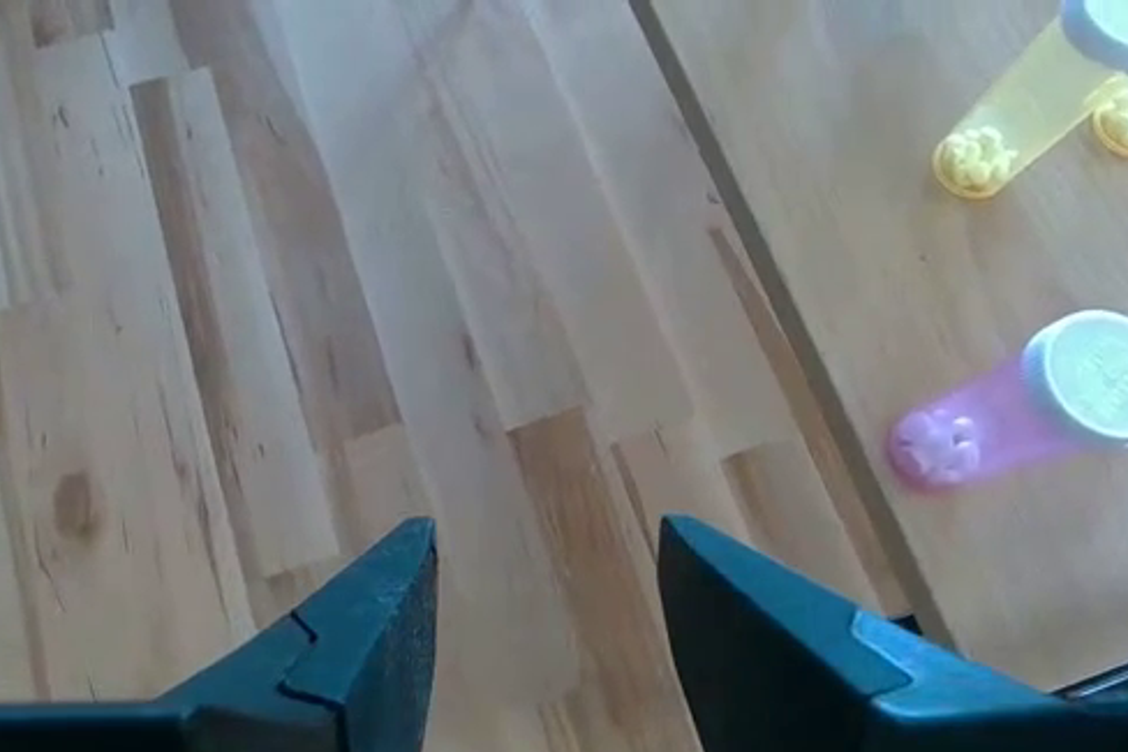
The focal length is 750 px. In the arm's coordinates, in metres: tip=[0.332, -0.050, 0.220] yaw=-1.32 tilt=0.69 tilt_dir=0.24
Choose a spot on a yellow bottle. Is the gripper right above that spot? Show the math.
Yellow bottle: at (1108, 38)
Spot straight below the gripper: (511, 632)
Offset right in the image ~ 0.129 m
Offset up in the image ~ 0.117 m
Image right, in the arm's axes = (cos(yaw), sin(yaw)) = (cos(-1.32), sin(-1.32)) = (0.248, -0.969)
Image up, in the arm's axes = (-sin(yaw), cos(yaw)) = (0.969, 0.248)
Move = offset right * image right + offset up * image up = 0.129 * (0.248, -0.969) + 0.117 * (0.969, 0.248) = (0.145, -0.096) m
New position = tip + move = (0.332, -0.050) + (0.145, -0.096) = (0.477, -0.146) m
Length of the move = sqrt(0.145**2 + (-0.096)**2) = 0.174 m
Lined up (within 0.02 m)? 0.174 >= 0.02, so no
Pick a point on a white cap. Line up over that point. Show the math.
White cap: at (1099, 362)
Spot straight below the gripper: (511, 632)
Offset right in the image ~ 0.107 m
Offset up in the image ~ 0.039 m
Image right, in the arm's axes = (cos(yaw), sin(yaw)) = (cos(-1.32), sin(-1.32)) = (0.248, -0.969)
Image up, in the arm's axes = (-sin(yaw), cos(yaw)) = (0.969, 0.248)
Move = offset right * image right + offset up * image up = 0.107 * (0.248, -0.969) + 0.039 * (0.969, 0.248) = (0.064, -0.094) m
New position = tip + move = (0.332, -0.050) + (0.064, -0.094) = (0.396, -0.144) m
Length of the move = sqrt(0.064**2 + (-0.094)**2) = 0.114 m
Lined up before moving (within 0.02 m)? 0.114 >= 0.02, so no
